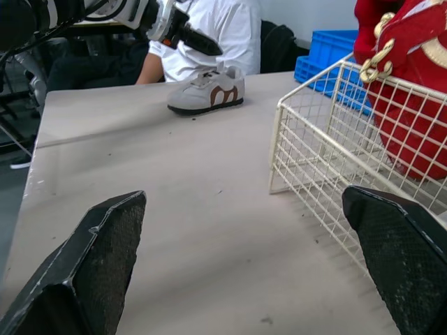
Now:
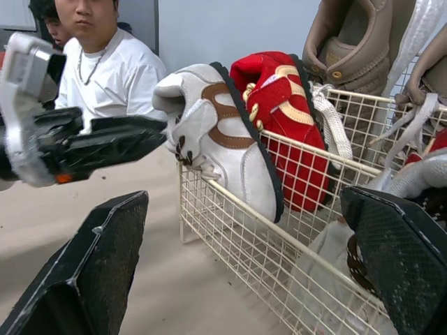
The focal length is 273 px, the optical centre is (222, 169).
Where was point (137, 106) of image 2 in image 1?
[227, 49]
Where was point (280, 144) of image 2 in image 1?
[411, 94]
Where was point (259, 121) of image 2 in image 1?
[389, 62]
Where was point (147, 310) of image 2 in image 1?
[233, 250]
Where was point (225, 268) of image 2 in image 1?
[314, 225]
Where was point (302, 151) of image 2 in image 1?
[444, 105]
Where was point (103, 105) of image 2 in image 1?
hidden
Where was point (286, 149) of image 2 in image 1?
[418, 102]
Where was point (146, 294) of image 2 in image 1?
[233, 234]
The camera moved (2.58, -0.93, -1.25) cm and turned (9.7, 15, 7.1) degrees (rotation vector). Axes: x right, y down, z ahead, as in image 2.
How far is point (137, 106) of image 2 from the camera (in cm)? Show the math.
In image 1: (227, 49)
Lens distortion: small
Without the rotation = (227, 49) rotated by (-9.7, -15, -7.1) degrees = (144, 102)
Parallax in x = 144 - 137 = 7 px, too small to triangulate
Depth ≈ 85.4 cm
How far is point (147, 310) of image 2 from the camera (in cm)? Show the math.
In image 1: (233, 250)
Lens distortion: small
Without the rotation = (233, 250) rotated by (-9.7, -15, -7.1) degrees = (173, 308)
Parallax in x = 173 - 147 = 26 px
Pixels from centre = 173 - 222 = -49 px
Depth = (focal length × move right - pixels from centre × move ahead) / parallax = (273 × 2.58 - (-49) × (-1.25)) / 26 = (704.34 - 61.25) / 26 = 643.09 / 26 = 24.7 cm
